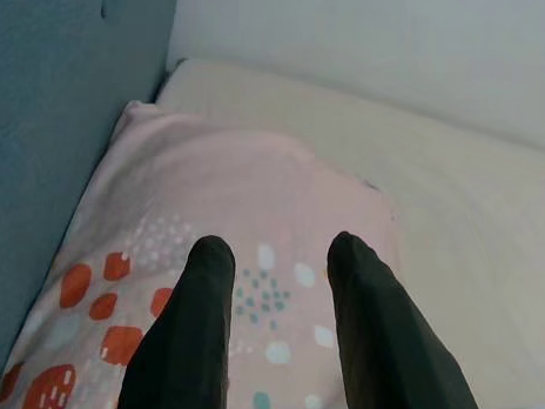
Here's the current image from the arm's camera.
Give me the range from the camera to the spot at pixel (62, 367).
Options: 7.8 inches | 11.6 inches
11.6 inches
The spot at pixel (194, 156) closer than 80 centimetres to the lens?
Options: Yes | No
Yes
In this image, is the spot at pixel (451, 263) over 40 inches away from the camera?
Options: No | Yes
No
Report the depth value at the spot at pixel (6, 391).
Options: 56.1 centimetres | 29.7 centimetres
29.7 centimetres
